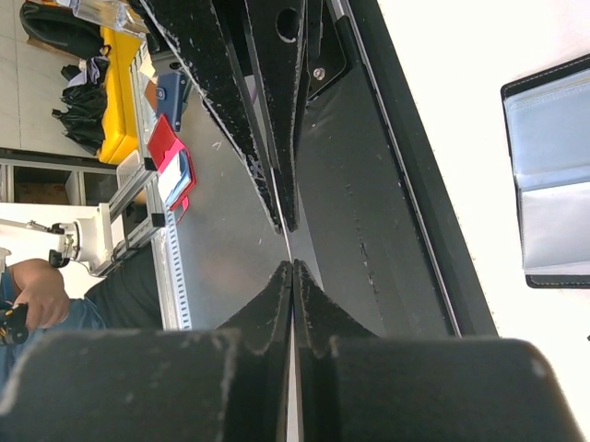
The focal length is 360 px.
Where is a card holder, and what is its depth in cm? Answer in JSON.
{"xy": [546, 103], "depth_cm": 25.4}
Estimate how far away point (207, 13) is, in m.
0.104
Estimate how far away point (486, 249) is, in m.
0.292
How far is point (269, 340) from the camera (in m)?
0.072
